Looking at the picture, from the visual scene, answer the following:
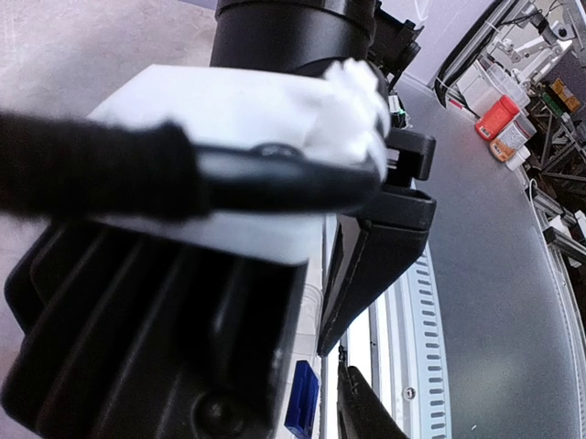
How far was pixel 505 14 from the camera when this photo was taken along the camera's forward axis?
454 mm

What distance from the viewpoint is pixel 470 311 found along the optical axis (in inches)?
12.23

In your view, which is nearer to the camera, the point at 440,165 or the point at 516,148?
the point at 440,165

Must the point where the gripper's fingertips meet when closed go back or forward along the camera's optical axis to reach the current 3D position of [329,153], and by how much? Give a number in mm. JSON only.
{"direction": "back", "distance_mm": 61}

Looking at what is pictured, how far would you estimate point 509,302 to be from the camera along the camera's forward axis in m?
0.35

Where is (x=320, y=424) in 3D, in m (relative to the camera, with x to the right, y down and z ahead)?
(0.018, 0.142, 0.193)

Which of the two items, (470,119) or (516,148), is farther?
(470,119)

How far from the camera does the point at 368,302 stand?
0.362 ft

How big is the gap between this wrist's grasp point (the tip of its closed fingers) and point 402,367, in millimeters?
186

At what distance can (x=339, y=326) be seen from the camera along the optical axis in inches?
4.70

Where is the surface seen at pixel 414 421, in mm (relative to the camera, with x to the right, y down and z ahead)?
(98, 164, 216)

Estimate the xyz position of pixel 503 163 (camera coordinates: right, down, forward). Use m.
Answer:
(0.458, -0.125, 0.601)

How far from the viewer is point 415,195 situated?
9.0 cm

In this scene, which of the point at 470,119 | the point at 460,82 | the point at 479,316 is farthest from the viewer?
the point at 460,82

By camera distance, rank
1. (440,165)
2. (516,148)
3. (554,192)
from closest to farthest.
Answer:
(440,165) → (516,148) → (554,192)

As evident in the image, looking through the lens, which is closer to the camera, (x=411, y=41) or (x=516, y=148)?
(x=411, y=41)

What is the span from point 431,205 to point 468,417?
271 millimetres

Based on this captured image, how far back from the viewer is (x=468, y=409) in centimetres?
24.0

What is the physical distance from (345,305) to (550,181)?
11.922 ft

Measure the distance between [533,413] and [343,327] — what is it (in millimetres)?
366

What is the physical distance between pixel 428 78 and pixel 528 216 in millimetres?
365

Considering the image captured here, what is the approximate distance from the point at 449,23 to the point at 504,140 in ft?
0.88

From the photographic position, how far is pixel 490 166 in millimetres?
552

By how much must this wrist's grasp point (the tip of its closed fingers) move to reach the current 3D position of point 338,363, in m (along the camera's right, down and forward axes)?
(0.032, 0.057, 0.130)

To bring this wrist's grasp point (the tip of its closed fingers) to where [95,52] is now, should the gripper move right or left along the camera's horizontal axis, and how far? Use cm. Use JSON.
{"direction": "left", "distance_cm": 23.6}

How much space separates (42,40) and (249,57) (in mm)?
399

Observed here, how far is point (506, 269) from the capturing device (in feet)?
1.27
